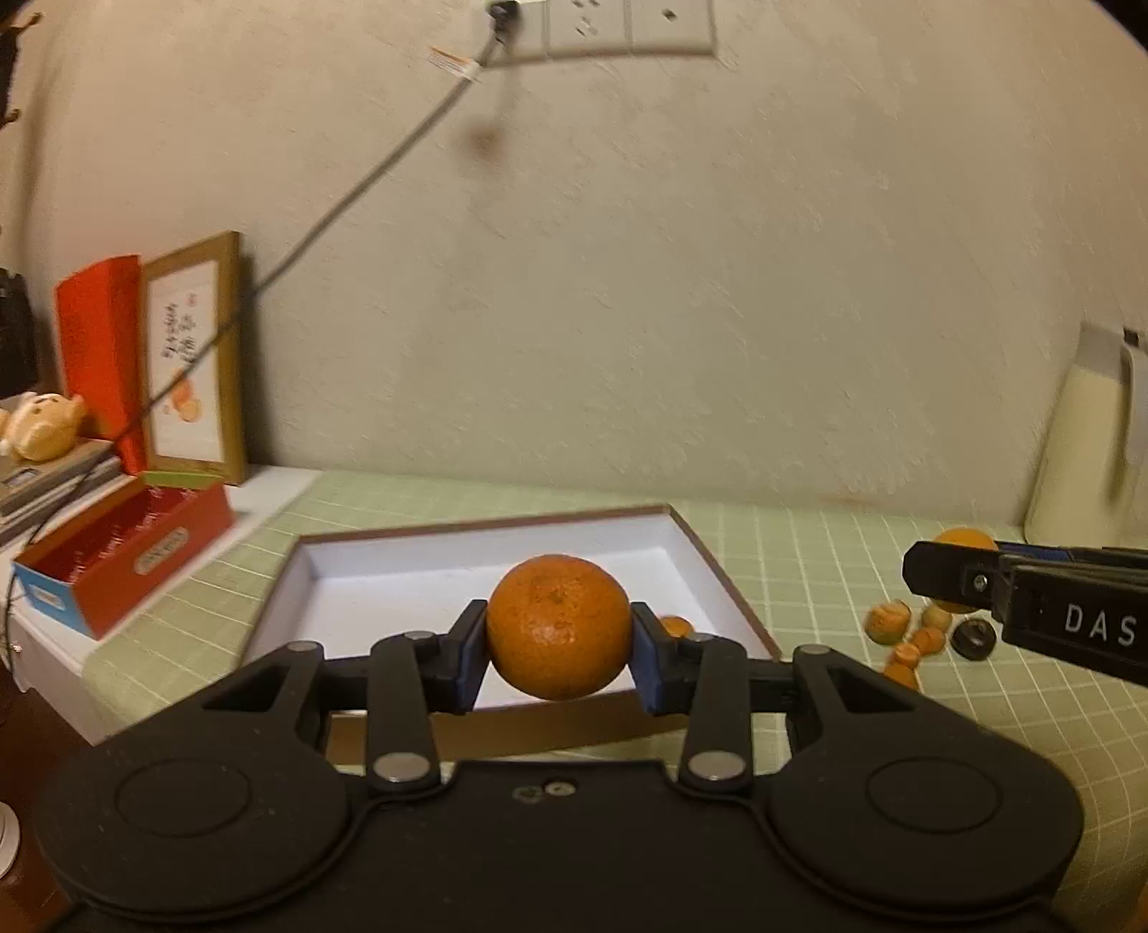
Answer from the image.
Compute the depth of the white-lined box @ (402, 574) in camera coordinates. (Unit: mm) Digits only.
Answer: 449
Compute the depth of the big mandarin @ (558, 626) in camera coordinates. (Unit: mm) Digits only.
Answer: 127
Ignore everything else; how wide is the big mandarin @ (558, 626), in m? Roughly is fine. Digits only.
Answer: 0.04
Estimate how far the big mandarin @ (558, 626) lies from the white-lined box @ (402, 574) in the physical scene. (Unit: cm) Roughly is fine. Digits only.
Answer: 35
